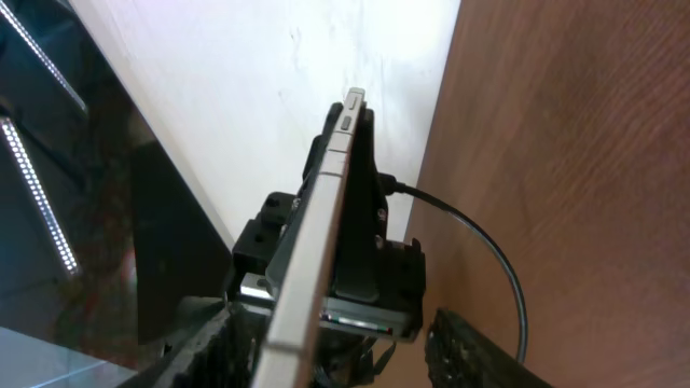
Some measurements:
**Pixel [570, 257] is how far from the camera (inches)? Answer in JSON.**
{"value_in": 14.3}

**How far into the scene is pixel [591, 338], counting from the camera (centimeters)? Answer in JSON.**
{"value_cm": 37.0}

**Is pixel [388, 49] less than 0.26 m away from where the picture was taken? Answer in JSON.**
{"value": false}

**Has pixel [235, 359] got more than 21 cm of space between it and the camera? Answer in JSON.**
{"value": false}

